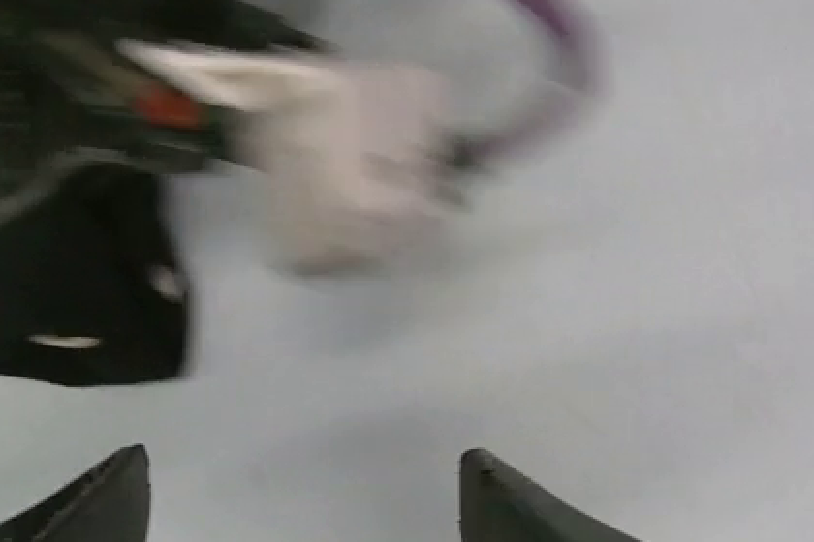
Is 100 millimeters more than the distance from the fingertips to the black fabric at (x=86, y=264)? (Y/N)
N
